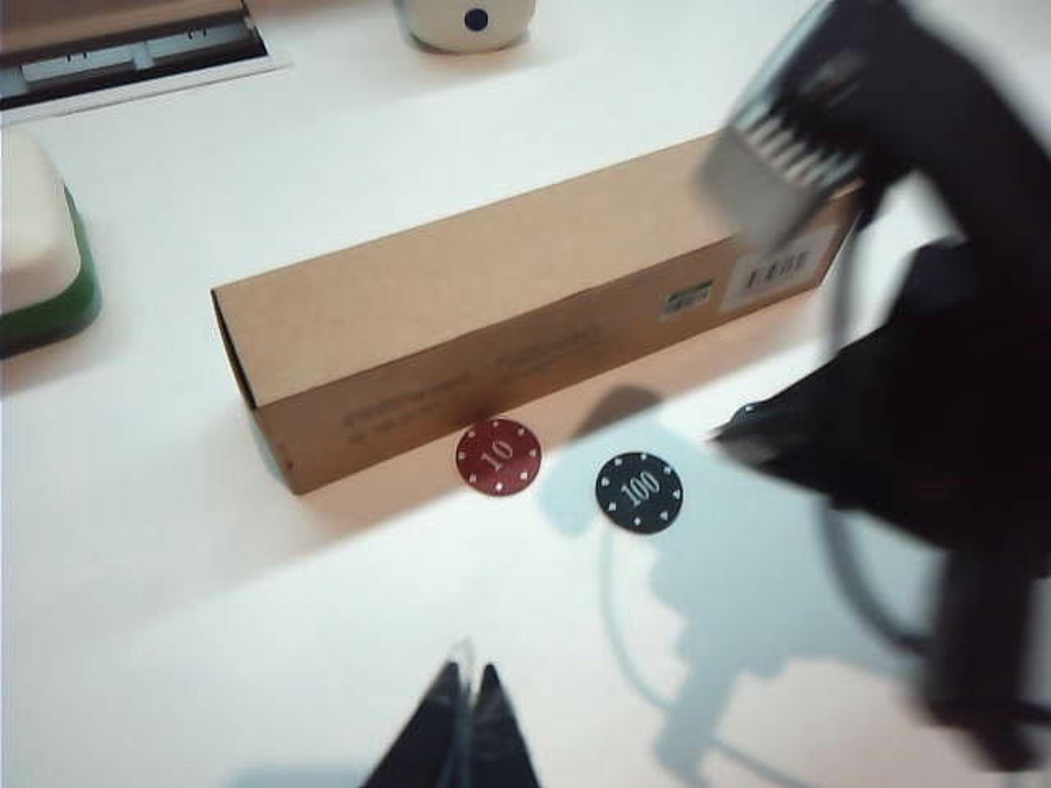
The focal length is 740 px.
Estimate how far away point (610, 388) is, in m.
0.36
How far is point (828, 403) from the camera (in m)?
0.20
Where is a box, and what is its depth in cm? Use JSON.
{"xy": [373, 348], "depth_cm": 28.4}
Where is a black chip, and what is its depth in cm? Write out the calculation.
Position in the image: (636, 485)
Edges: (600, 471), (679, 511)
Span in pixels = √((679 - 600)² + (511 - 471)²) = 89 px
True span ≈ 3.8 cm
Distance from the camera = focal length · true span / span in pixels = 740 · 3.8 / 89 = 31.6 cm
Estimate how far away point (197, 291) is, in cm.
37.9
